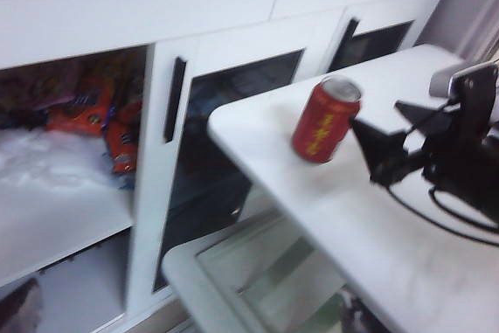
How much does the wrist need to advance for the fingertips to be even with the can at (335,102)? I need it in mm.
About 383 millimeters along the axis.
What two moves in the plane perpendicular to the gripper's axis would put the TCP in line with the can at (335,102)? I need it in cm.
Move 13.6 centimeters right and 11.7 centimeters down.
